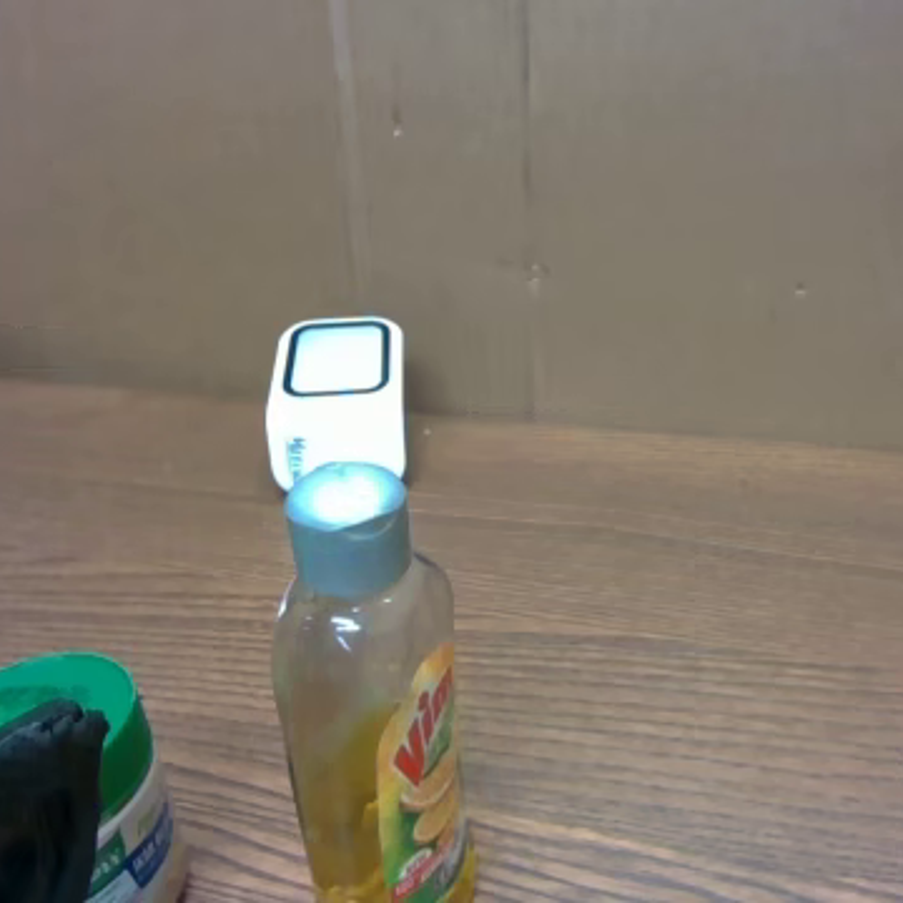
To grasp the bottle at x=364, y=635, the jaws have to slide left.
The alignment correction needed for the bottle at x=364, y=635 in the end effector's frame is 1.7in left and 2.4in down.
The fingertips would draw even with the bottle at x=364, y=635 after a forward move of 3.9in.
